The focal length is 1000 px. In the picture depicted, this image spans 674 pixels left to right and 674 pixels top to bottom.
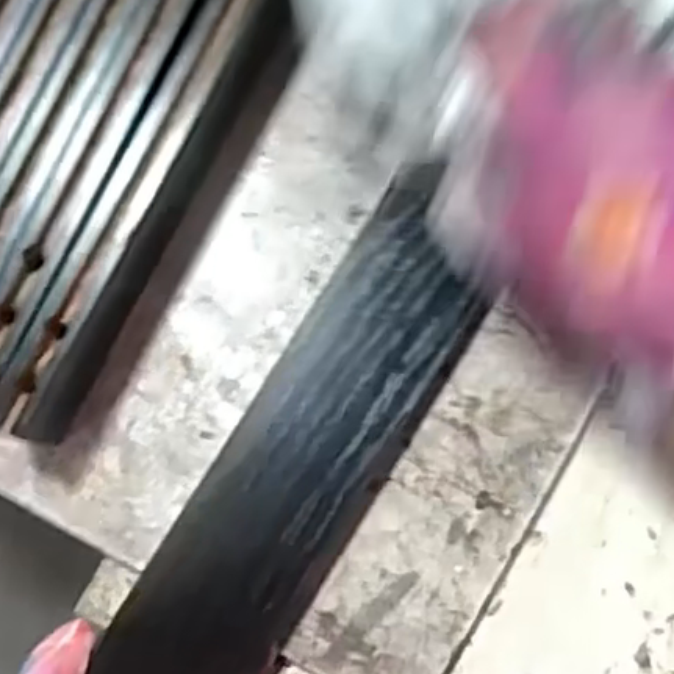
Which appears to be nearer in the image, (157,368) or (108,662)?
(108,662)

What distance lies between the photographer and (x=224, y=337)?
37.4cm

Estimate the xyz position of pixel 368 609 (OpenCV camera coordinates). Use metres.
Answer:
(0.011, 0.100, 0.361)

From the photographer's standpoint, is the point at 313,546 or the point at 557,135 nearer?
the point at 557,135

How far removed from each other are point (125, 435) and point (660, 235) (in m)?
0.198

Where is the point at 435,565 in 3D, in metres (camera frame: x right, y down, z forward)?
(0.036, 0.084, 0.364)

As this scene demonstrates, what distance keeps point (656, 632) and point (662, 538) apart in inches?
1.43

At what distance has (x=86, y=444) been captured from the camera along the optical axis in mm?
365

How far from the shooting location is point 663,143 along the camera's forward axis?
29.5 centimetres

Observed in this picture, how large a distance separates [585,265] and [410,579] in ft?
0.452

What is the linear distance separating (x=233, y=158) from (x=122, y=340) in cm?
7.9

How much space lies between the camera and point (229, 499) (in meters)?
0.347

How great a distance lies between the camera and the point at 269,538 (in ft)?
1.141

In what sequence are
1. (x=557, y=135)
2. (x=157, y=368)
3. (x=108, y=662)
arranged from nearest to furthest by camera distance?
1. (x=557, y=135)
2. (x=108, y=662)
3. (x=157, y=368)

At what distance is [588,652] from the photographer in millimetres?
377

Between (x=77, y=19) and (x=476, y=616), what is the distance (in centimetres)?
25.0

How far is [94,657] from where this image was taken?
0.335 metres

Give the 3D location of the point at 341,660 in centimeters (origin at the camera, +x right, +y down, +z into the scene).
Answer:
(0.2, 11.8, 35.8)

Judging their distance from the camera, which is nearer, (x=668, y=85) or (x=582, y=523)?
(x=668, y=85)

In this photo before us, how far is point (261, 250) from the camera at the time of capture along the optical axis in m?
0.381

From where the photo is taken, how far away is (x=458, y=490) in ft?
1.211

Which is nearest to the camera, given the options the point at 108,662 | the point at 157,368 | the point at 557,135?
the point at 557,135

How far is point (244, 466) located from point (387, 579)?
0.069 meters
